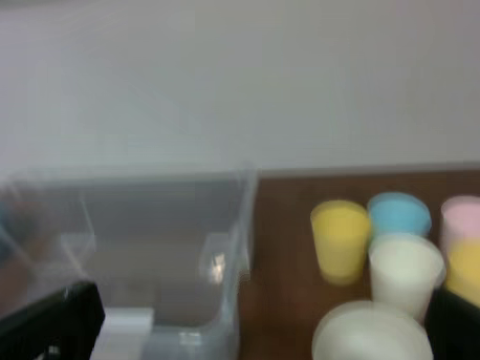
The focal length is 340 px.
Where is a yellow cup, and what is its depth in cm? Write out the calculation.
Position in the image: (340, 218)
Endpoints: (337, 200), (350, 282)
Size in pixels = √((350 − 337)² + (282 − 200)²) = 83 px
True size ≈ 11.1 cm
Depth = focal length × true size / size in pixels = 340 × 11.1 / 83 = 45.5 cm
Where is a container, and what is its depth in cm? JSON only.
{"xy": [147, 234], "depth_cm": 54.5}
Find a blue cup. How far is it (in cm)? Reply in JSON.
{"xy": [398, 211], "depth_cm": 45.9}
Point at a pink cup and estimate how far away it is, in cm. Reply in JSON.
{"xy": [477, 219], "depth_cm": 42.5}
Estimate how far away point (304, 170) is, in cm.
68.5
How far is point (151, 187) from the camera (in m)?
0.488
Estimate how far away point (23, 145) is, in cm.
72.2
